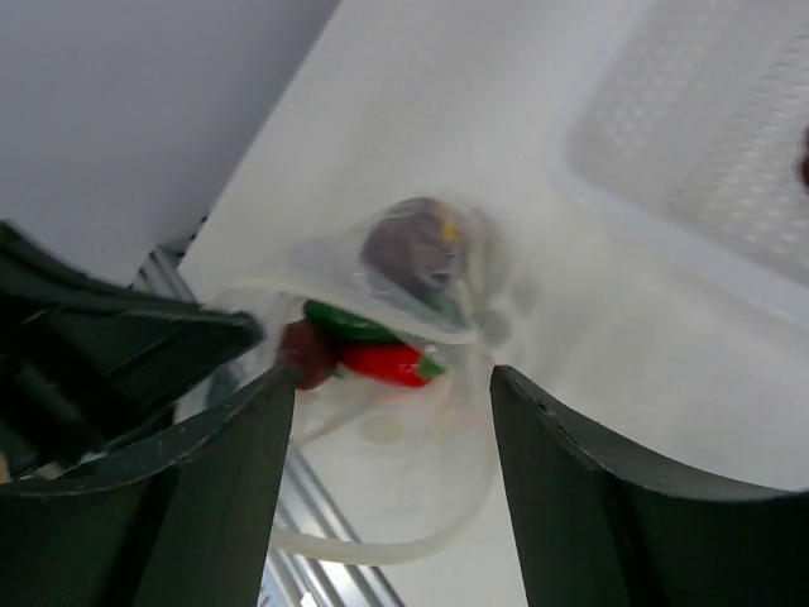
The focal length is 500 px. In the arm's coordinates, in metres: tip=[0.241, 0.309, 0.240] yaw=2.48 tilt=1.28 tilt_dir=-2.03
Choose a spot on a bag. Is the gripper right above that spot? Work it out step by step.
Bag: at (379, 506)
Going straight down, the gripper lands at: (581, 434)
Gap right in the image ≈ -0.168 m
Gap up in the image ≈ -0.047 m
Image right, in the arm's axes = (cos(yaw), sin(yaw)) = (cos(2.48), sin(2.48)) = (-0.789, 0.614)
Image up, in the arm's axes = (-sin(yaw), cos(yaw)) = (-0.614, -0.789)
Move = gap right × image right + gap up × image up = -0.168 × (-0.789, 0.614) + (-0.047) × (-0.614, -0.789) = (0.161, -0.066) m
Goal = tip + move = (0.241, 0.309) + (0.161, -0.066) = (0.402, 0.243) m
Distance to move = √(0.161² + (-0.066)²) = 0.174 m
Lined up (within 0.02 m)? 0.174 ≥ 0.02, so no
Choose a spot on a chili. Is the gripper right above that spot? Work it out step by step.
Chili: at (386, 364)
Going straight down, the gripper lands at: (581, 434)
Gap right in the image ≈ -0.139 m
Gap up in the image ≈ 0.060 m
Image right, in the arm's axes = (cos(yaw), sin(yaw)) = (cos(2.48), sin(2.48)) = (-0.789, 0.614)
Image up, in the arm's axes = (-sin(yaw), cos(yaw)) = (-0.614, -0.789)
Move = gap right × image right + gap up × image up = -0.139 × (-0.789, 0.614) + 0.060 × (-0.614, -0.789) = (0.073, -0.133) m
Goal = tip + move = (0.241, 0.309) + (0.073, -0.133) = (0.314, 0.176) m
Distance to move = √(0.073² + (-0.133)²) = 0.152 m
Lined up (within 0.02 m)? 0.152 ≥ 0.02, so no
